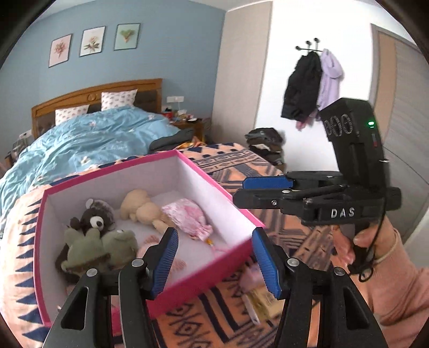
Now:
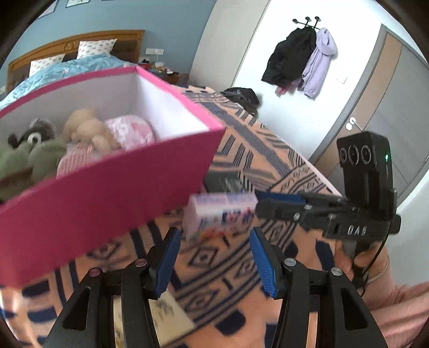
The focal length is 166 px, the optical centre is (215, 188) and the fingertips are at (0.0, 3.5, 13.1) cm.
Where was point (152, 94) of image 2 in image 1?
[196, 180]
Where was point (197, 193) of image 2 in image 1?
[245, 262]
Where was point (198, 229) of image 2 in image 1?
[253, 288]
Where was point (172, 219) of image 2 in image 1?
[230, 283]
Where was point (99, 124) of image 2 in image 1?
[156, 210]
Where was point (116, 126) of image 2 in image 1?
[172, 213]
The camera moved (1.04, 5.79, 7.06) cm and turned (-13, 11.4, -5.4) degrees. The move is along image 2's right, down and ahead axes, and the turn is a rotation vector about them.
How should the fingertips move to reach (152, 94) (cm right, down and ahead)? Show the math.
In image 1: (196, 180)
Lens distortion: too large to triangulate
Depth by eye ≈ 20.3 cm
Right of the camera ≈ -9.3 cm
Down from the camera ≈ -13.9 cm
From the fingertips = (right, down, depth) − fingertips = (-9.3, -13.9, 20.3) − (0.0, 3.5, 13.1) = (-9.3, -17.4, 7.2) cm
Is that point where the fingertips would close? no
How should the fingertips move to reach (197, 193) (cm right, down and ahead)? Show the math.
In image 1: (245, 262)
Lens distortion: too large to triangulate
Depth by eye ≈ 20.5 cm
Right of the camera = (x − centre x) × depth ÷ focal length = (197 − 215) × 20.5 ÷ 166 = -2.2 cm
Down from the camera = (y − centre y) × depth ÷ focal length = (193 − 188) × 20.5 ÷ 166 = 0.6 cm
From the fingertips = (right, down, depth) − fingertips = (-2.2, 0.6, 20.5) − (0.0, 3.5, 13.1) = (-2.2, -2.9, 7.4) cm
Is that point where the fingertips would close? no
